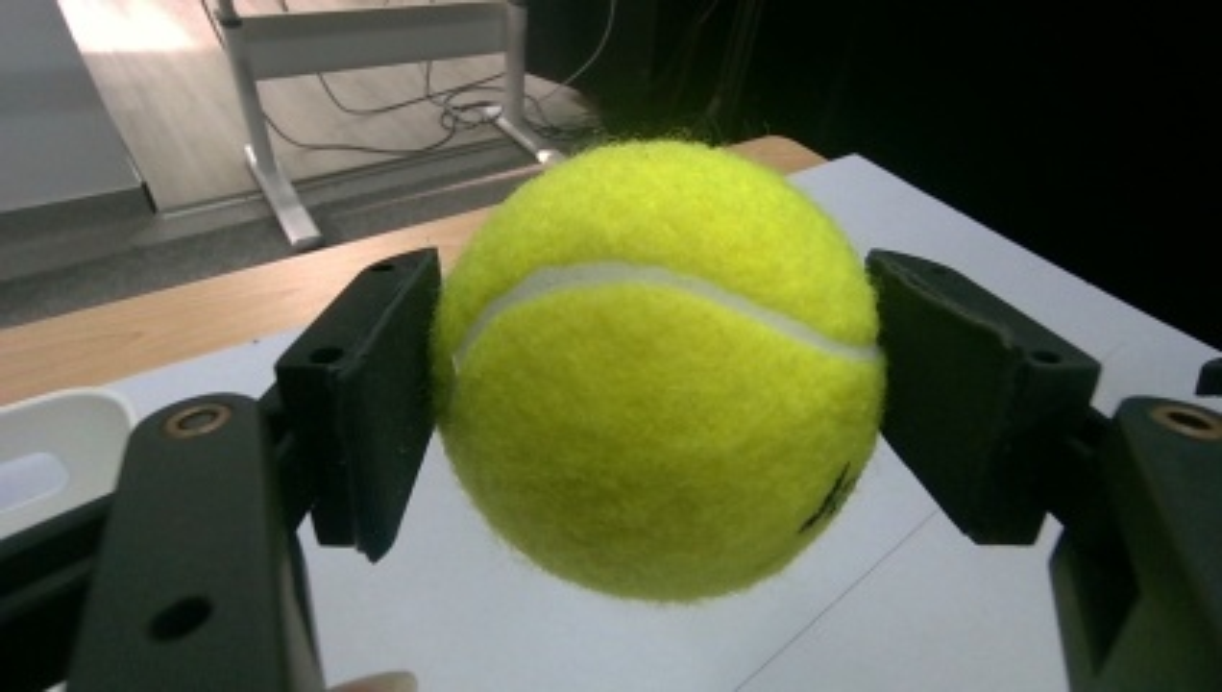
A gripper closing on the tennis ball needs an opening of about 3 inches.
